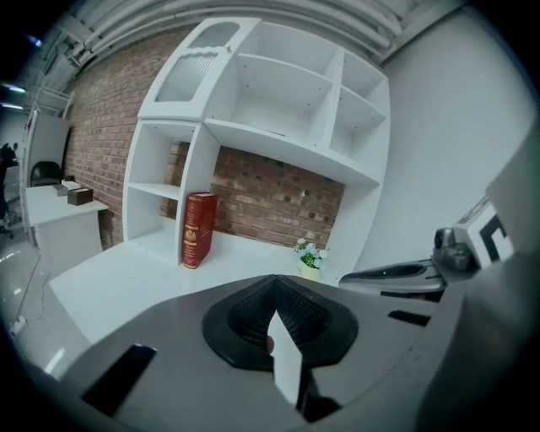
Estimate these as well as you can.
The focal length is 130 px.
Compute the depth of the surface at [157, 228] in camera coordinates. approximately 53.8 cm
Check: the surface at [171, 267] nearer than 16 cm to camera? no
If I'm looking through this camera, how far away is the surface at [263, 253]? approximately 66.1 cm
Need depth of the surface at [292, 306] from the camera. approximately 7.7 cm
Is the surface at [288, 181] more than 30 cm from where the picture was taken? yes
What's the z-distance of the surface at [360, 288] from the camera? approximately 9.4 cm
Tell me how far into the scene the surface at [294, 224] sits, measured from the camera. approximately 73.2 cm
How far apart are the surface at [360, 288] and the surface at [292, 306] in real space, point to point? approximately 7.1 cm
